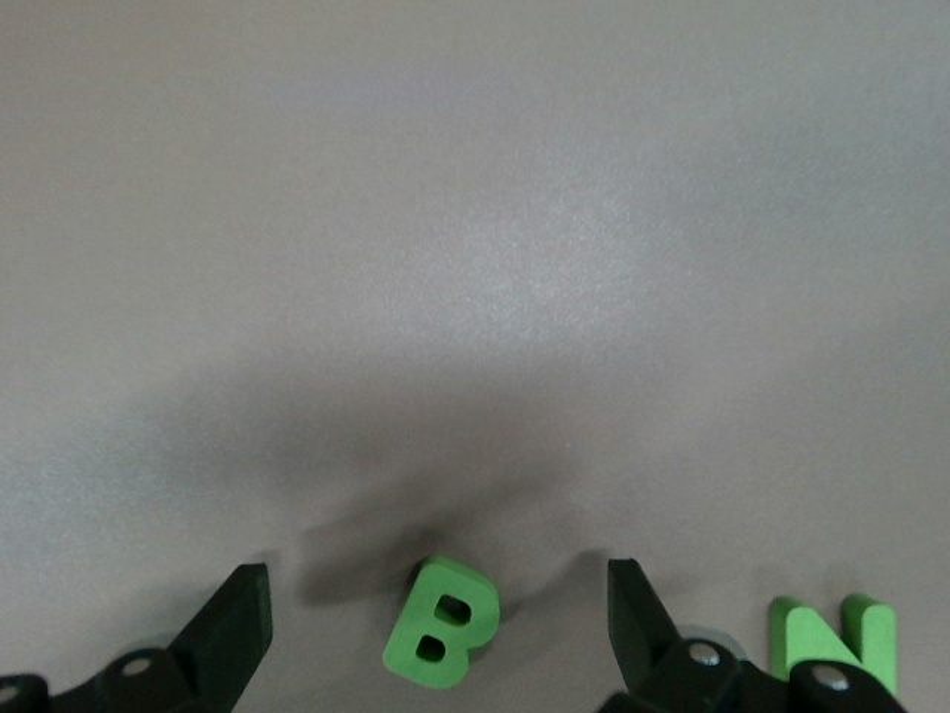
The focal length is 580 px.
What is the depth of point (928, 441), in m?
0.157
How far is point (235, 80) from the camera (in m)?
0.150
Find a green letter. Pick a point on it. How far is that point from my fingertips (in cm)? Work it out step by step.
Where the fingertips would meet: pixel (440, 568), depth ≈ 16.4 cm
Green letter: pixel (450, 617), depth ≈ 15.3 cm
Ahead = object depth − fingertip depth = 15.3 − 16.4 = -1.1 cm
Right of the fingertips ≈ 0.3 cm
Down from the fingertips ≈ 0.9 cm
Distance = √(ahead² + right² + down²) = √((-1.1)² + 0.3² + 0.9²) = 1.5 cm
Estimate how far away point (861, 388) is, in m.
0.156
